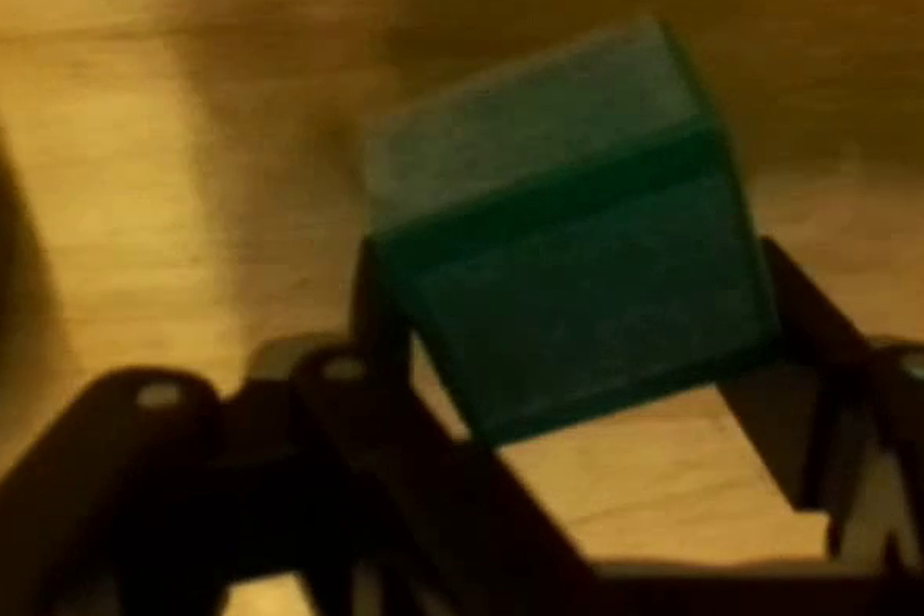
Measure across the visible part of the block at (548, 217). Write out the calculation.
True size ≈ 4.5 cm
Edge pixels: (502, 68), (610, 412)
Size in the image = √((610 − 502)² + (412 − 68)²) = 361 px
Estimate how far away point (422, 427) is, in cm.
10.8
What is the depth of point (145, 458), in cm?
10.8
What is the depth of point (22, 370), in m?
0.213
